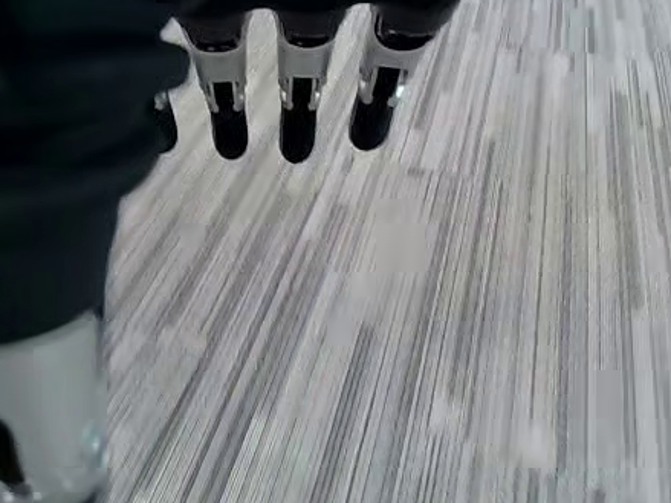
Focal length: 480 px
From this vantage point, how far off is point 648,199? Measure in millimeters. ~830 mm.
From this vantage point, how far off is point 477,211? Measure in millimeters. ~779 mm.
From this vantage point, how far off is point 19,253? Measure in millimeters. ~65 mm.
